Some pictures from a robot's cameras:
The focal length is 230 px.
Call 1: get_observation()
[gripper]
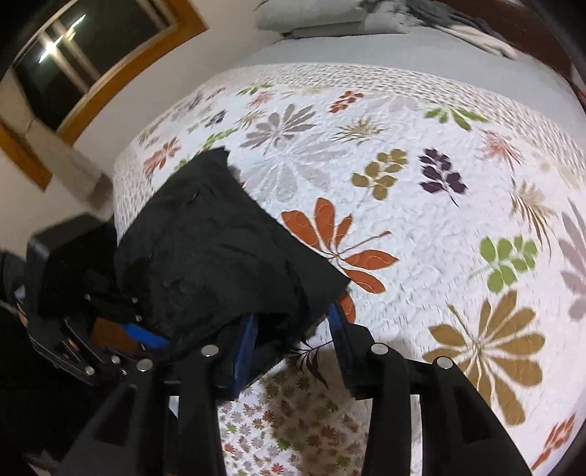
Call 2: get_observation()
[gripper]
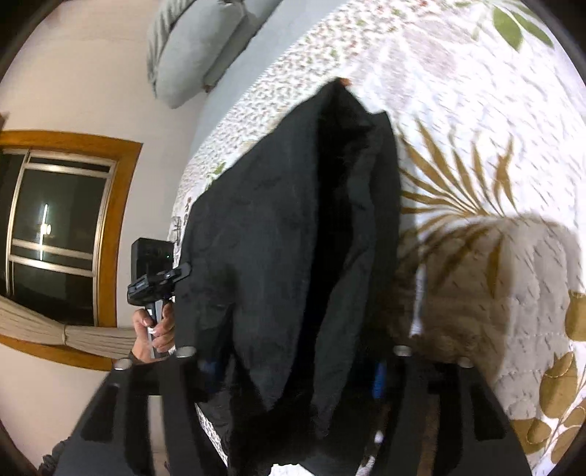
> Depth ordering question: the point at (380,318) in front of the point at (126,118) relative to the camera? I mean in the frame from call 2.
yep
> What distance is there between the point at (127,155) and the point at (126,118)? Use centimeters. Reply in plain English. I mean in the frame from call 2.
distance from the point at (127,155) to the point at (126,118) is roughly 30.2 centimetres
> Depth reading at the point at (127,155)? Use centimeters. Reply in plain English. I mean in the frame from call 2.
Along the camera's viewing axis, the point at (127,155) is 117.8 centimetres out.
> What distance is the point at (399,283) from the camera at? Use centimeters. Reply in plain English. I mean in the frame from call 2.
The depth of the point at (399,283) is 10.4 centimetres.
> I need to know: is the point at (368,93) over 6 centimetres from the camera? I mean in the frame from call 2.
yep
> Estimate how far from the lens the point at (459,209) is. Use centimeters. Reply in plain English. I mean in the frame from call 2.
The estimated depth of the point at (459,209) from the camera is 8.1 centimetres.
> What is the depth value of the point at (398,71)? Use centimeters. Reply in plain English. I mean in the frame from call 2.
The scene depth at the point at (398,71) is 11.3 centimetres.
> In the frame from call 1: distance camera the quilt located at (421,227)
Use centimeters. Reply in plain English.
The quilt located at (421,227) lies at roughly 20.0 centimetres from the camera.
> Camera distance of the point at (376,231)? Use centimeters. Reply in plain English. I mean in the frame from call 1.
The point at (376,231) lies at roughly 21.7 centimetres from the camera.
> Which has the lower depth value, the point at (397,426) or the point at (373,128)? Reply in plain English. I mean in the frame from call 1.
Between the point at (397,426) and the point at (373,128), the lens is nearest to the point at (397,426).
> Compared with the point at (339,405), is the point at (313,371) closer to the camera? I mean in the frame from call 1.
nope
